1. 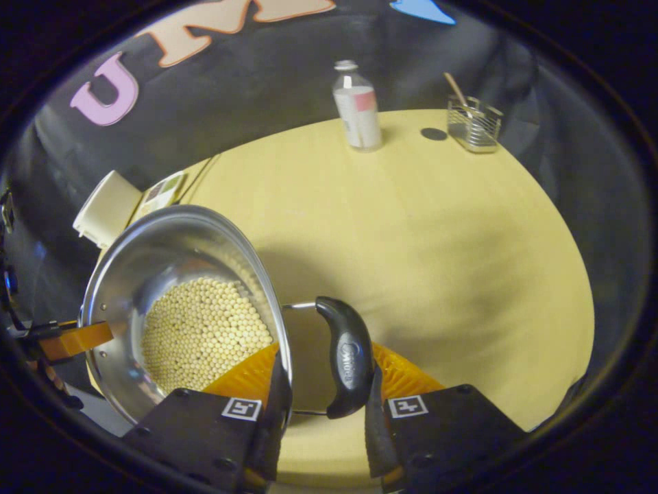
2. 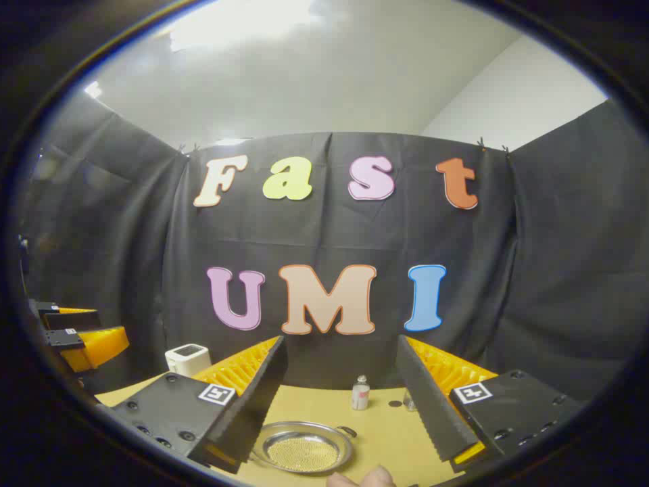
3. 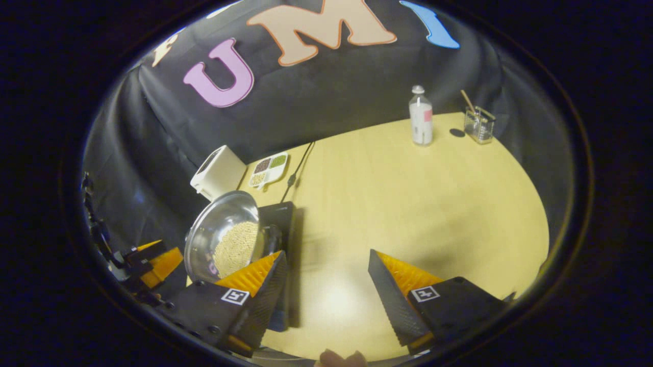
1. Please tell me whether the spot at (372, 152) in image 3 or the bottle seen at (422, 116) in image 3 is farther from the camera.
The spot at (372, 152) in image 3.
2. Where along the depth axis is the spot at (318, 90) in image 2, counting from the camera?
1378 mm.
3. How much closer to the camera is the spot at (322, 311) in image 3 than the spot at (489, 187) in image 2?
632 mm.
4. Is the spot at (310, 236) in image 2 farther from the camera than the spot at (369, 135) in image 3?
Yes.
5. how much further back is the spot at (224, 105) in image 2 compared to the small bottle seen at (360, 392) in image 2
793 mm.
